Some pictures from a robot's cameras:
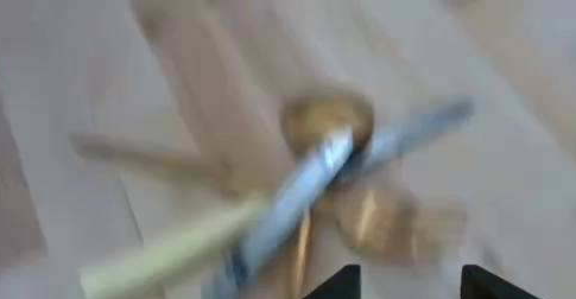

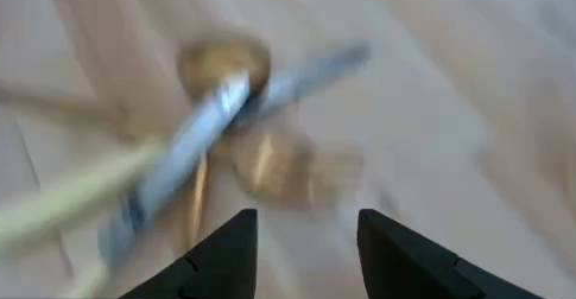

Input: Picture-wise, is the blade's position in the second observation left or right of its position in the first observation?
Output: Left.
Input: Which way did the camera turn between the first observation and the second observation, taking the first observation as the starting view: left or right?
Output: Right.
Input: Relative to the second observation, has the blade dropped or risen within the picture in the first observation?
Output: Dropped.
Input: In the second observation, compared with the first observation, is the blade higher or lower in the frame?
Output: Higher.
